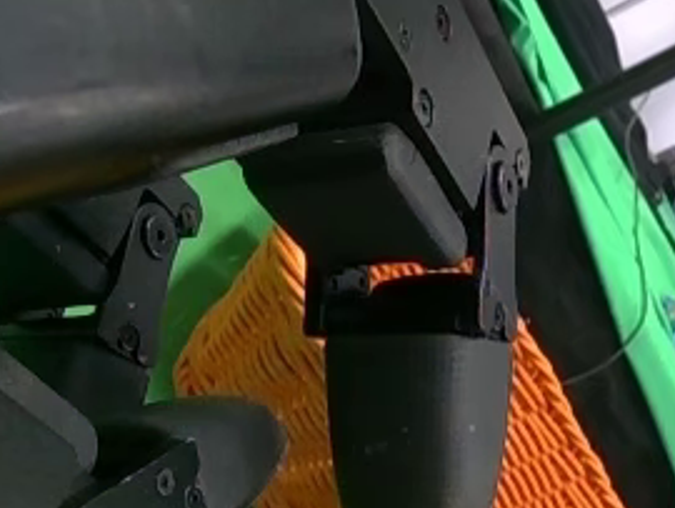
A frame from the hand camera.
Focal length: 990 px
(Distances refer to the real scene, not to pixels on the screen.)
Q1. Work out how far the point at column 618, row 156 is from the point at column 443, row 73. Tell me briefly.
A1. Close to 99.9 centimeters.

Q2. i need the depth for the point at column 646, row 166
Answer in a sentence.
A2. The camera is 129.7 centimeters from the point at column 646, row 166.

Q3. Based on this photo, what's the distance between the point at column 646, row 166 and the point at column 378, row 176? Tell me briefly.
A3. roughly 123.6 centimeters

